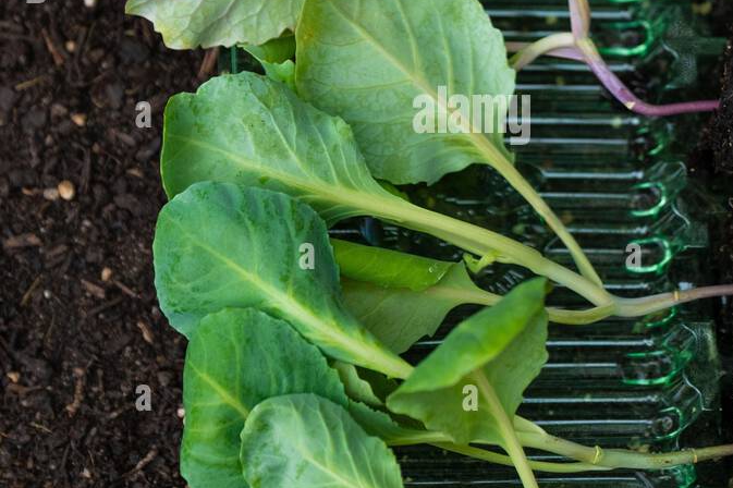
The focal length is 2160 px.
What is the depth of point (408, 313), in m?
0.480
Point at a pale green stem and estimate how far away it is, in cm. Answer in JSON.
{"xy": [574, 452], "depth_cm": 48.3}
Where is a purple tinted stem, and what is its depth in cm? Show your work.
Location: (630, 96)
Opposite edges: (570, 53), (706, 112)
Span in pixels = √((706 - 570)² + (112 - 53)²) = 148 px
Physical span ≈ 3.5 cm
Depth = focal length × physical span / span in pixels = 2160 × 3.5 / 148 = 51.1 cm
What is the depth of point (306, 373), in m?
0.457
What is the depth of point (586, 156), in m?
0.530
